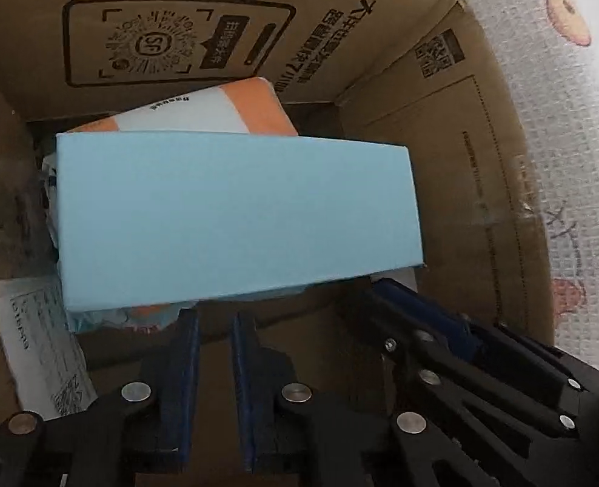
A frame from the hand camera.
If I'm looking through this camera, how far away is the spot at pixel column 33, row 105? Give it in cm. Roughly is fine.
14 cm

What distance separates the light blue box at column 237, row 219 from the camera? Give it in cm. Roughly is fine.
13 cm

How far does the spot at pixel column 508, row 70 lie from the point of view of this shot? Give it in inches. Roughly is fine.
9 in

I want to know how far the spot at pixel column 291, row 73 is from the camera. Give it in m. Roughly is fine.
0.20 m

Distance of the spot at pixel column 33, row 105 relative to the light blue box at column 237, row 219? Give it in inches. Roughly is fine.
5 in

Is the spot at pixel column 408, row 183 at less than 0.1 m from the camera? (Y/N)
N

